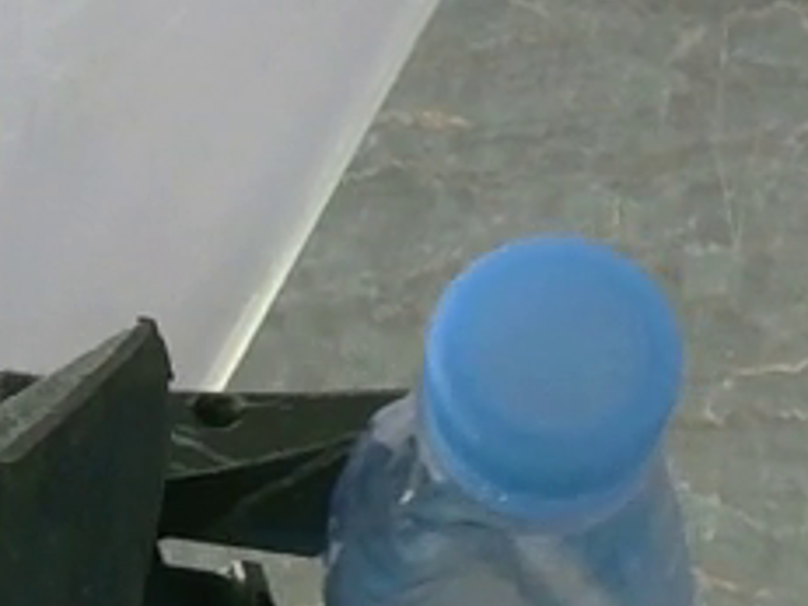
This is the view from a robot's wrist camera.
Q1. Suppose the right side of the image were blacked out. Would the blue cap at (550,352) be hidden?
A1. Yes

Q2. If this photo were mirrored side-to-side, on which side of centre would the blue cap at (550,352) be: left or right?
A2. Left

